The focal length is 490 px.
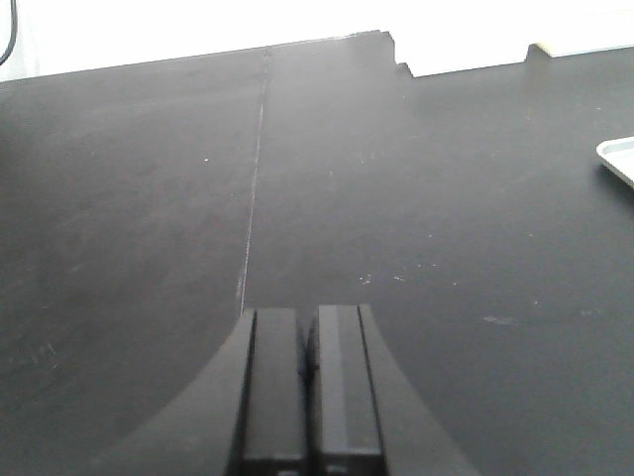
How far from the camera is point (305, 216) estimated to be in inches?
15.22

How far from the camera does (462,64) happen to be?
57.3 centimetres

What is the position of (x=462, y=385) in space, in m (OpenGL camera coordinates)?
(0.079, -0.086, -0.251)

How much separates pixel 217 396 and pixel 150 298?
0.270m

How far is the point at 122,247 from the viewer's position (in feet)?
1.269

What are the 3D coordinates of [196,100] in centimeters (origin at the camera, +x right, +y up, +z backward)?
(-14.0, 14.8, -62.3)

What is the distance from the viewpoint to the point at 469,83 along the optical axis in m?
0.544

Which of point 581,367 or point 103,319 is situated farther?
point 103,319

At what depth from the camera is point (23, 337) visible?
321 millimetres

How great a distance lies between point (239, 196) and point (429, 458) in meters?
0.367

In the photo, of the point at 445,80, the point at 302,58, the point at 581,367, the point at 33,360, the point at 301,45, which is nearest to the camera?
the point at 581,367

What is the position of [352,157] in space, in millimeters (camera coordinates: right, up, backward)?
(42, 55, -450)

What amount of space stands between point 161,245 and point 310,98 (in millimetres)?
277

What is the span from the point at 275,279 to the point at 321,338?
0.781ft

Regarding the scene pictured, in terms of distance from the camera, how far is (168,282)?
34.5 cm

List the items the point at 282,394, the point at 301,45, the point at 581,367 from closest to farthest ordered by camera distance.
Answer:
the point at 282,394 < the point at 581,367 < the point at 301,45

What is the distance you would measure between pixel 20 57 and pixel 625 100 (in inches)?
32.15

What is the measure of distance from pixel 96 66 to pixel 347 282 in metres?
0.650

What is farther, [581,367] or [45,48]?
[45,48]

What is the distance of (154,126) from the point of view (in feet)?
1.879

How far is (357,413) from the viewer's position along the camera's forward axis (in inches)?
3.14

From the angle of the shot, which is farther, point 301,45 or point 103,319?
point 301,45

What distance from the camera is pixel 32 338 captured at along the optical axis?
31.9cm
